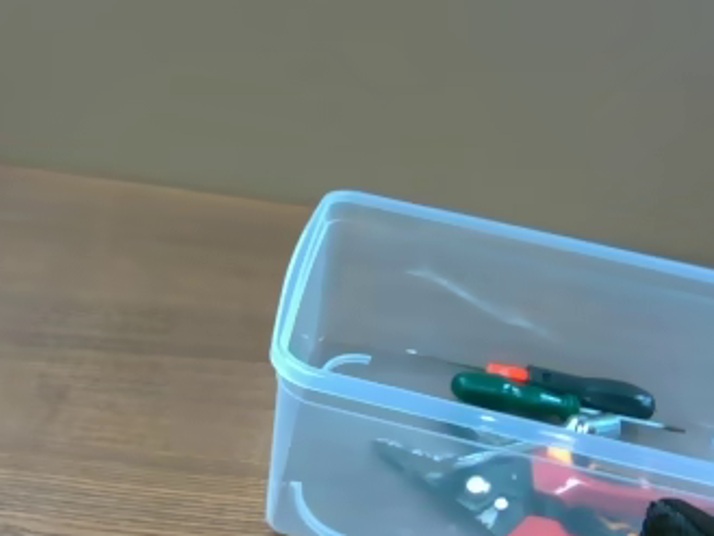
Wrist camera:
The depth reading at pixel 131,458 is 32.4 cm.
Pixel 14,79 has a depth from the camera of 55.9 cm.
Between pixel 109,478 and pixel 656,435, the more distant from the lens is pixel 656,435.
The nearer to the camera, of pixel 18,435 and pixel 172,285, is pixel 18,435.
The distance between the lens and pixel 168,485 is 31.5 cm.
